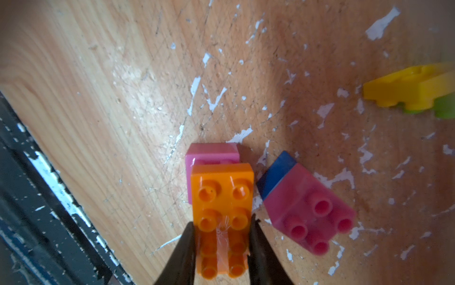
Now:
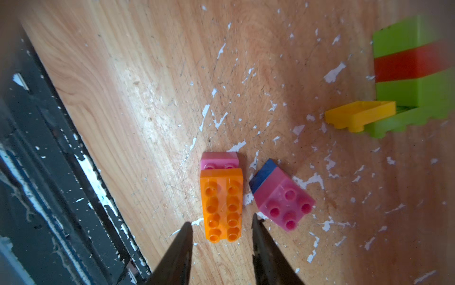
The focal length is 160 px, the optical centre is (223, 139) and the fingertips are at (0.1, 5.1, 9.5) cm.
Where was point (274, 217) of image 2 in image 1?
[297, 237]
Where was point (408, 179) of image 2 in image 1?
out of view
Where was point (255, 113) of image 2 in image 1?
[264, 88]
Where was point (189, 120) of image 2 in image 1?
[173, 101]
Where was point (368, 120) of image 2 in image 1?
[440, 91]
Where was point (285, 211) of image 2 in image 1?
[310, 227]
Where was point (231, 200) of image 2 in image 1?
[236, 209]
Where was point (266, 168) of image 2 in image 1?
[279, 163]
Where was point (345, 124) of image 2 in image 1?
[399, 99]
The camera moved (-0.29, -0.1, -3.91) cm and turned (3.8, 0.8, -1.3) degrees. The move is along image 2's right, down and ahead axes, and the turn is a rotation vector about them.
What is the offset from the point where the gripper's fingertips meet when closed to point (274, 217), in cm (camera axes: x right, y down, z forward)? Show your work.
Match in image 1: (297, 237)
Lens distortion: small
With the camera's turn undone = (297, 237) rotated by (-3.8, -0.8, 1.3) degrees = (295, 253)
Parallax in y = 253 - 217 = 36 px
Pixels from centre = 253 - 139 = 114 px
Depth = (focal length · move down - pixels from centre · move ahead) / parallax = (160 · (-0.1) - 114 · (-3.91)) / 36 = (-16 - (-445.74)) / 36 = 429.74 / 36 = 11.9 cm
Right of the camera ≈ 3.8 cm
Down from the camera ≈ 5.4 cm
From the fingertips = (right, down, depth) - fingertips = (3.8, 5.4, 11.9) - (0.1, 5.1, 9.5) = (3.7, 0.3, 2.4) cm
Is that point where the fingertips would close? no
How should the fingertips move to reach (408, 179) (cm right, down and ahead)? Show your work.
Match in image 1: out of view, so can't triangulate
Depth ≈ 16.2 cm
Right of the camera ≈ 18.9 cm
Down from the camera ≈ 3.8 cm
From the fingertips = (right, down, depth) - fingertips = (18.9, 3.8, 16.2) - (0.1, 5.1, 9.5) = (18.8, -1.3, 6.7) cm
Is that point where the fingertips would close? no
